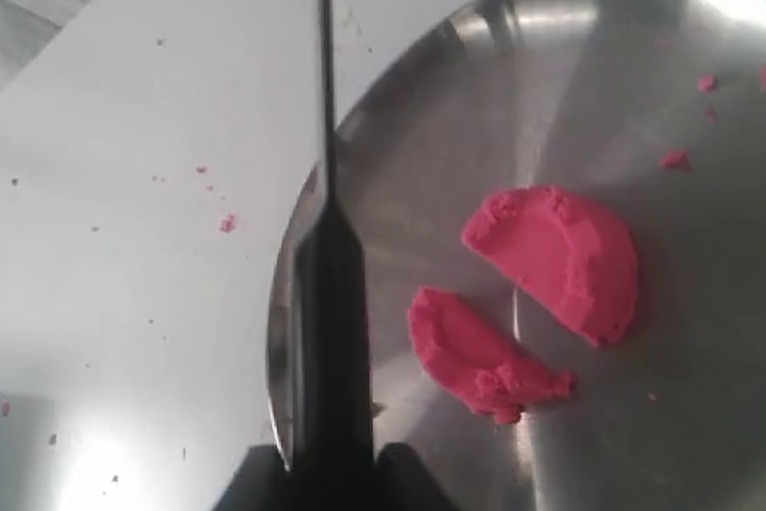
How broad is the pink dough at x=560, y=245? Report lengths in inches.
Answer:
1.6 in.
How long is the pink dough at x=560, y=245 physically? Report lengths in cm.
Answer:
6.9 cm.
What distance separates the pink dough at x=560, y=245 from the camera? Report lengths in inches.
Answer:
10.4 in.
